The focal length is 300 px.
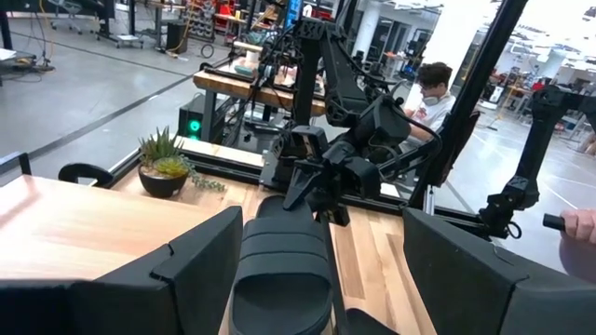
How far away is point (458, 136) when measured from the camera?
0.716 metres

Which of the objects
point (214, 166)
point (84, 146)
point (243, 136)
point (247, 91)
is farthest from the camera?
point (243, 136)

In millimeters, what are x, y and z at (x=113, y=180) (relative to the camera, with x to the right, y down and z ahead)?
(-407, 21, 652)

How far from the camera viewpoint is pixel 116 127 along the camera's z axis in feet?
9.137

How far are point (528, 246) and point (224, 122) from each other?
2960 mm

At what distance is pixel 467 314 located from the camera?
7.0cm

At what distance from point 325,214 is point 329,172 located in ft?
0.206

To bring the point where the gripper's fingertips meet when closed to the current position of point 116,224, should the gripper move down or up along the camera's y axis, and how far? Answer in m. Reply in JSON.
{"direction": "down", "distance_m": 0.046}

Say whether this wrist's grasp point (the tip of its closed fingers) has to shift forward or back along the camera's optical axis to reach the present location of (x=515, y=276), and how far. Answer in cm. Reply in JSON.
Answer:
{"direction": "back", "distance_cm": 4.9}

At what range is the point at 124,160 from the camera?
0.719 m

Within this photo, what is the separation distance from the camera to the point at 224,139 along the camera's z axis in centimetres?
263.3

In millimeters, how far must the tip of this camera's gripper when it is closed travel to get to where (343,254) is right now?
555

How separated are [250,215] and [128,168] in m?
0.314

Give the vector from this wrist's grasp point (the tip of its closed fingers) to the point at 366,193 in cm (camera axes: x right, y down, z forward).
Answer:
(9.1, 1.6, 35.0)

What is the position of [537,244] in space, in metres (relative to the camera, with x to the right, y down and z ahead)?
(2.226, 0.693, 2.791)

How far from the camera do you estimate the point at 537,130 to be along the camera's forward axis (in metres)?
0.713

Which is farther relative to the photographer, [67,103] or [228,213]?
[67,103]

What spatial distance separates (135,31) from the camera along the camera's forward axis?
4.998 meters

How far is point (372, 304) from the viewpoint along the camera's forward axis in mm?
535

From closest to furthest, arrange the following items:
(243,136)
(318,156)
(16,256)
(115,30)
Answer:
(16,256), (318,156), (243,136), (115,30)

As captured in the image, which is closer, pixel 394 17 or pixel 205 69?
pixel 205 69

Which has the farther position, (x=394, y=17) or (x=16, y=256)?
(x=394, y=17)

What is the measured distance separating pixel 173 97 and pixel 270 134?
1652 millimetres

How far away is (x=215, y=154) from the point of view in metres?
0.909

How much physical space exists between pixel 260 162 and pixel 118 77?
13.106 feet

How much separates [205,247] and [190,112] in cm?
238.4

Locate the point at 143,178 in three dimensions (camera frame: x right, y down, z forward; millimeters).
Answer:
(-326, 16, 628)
